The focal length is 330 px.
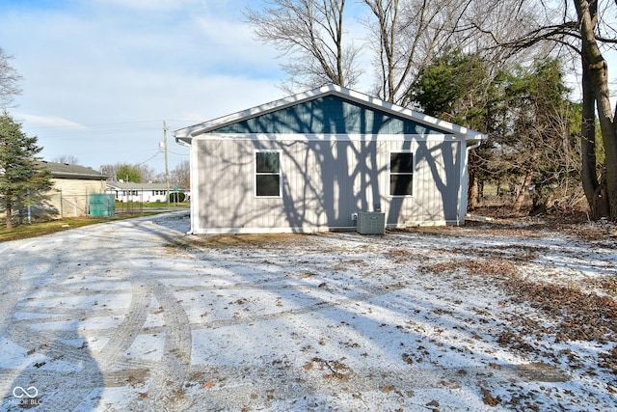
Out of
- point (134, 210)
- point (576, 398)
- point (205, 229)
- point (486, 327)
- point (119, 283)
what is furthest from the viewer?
point (134, 210)

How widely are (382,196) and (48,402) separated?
865cm

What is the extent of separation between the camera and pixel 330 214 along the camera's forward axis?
9578 mm

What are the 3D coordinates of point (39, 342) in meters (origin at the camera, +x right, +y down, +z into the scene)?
(-2.49, 1.25, 3.01)

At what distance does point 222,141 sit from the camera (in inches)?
359

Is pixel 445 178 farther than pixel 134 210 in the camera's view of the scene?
No

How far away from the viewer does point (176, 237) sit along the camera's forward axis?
9023mm

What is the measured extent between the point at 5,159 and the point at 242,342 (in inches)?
678

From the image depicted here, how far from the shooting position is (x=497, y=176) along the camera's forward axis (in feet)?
48.6

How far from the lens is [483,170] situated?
47.3ft

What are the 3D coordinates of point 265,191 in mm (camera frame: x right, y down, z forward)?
(-1234, -416, 9375)

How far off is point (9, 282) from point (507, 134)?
662 inches

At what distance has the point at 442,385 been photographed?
2223mm

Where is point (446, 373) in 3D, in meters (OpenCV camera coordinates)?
(1.00, 1.22, 2.36)

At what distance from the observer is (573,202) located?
11648mm

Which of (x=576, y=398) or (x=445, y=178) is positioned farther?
(x=445, y=178)

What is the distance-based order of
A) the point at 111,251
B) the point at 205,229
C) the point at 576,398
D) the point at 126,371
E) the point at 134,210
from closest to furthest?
the point at 576,398 < the point at 126,371 < the point at 111,251 < the point at 205,229 < the point at 134,210

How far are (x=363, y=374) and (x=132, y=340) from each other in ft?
6.92

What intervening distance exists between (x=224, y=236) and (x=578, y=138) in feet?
42.4

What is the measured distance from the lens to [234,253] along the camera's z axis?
6867 mm

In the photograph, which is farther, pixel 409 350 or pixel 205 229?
pixel 205 229

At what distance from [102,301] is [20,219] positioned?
1686 centimetres

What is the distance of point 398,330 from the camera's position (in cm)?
308
